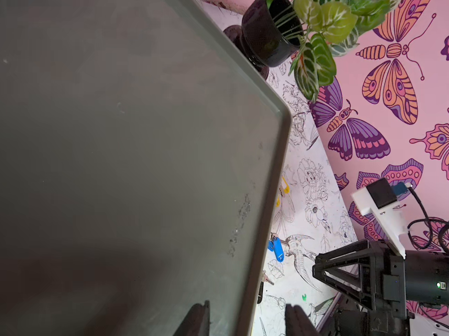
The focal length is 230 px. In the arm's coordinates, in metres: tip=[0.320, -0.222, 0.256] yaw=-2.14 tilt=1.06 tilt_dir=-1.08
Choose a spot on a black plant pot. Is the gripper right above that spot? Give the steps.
Black plant pot: at (258, 39)
Spot straight below the gripper: (250, 316)
Gap right in the picture ≈ 0.095 m
Gap up in the picture ≈ 0.332 m
Picture right, in the arm's axes = (cos(yaw), sin(yaw)) = (cos(-2.14), sin(-2.14)) = (-0.539, -0.842)
Picture up, in the arm's axes = (-sin(yaw), cos(yaw)) = (0.842, -0.539)
Move = gap right · picture right + gap up · picture up = 0.095 · (-0.539, -0.842) + 0.332 · (0.842, -0.539) = (0.228, -0.259) m
Target = tip + move = (0.320, -0.222) + (0.228, -0.259) = (0.548, -0.481) m
Distance to move = √(0.228² + (-0.259)²) = 0.345 m
Lined up (within 0.02 m)? 0.345 ≥ 0.02, so no
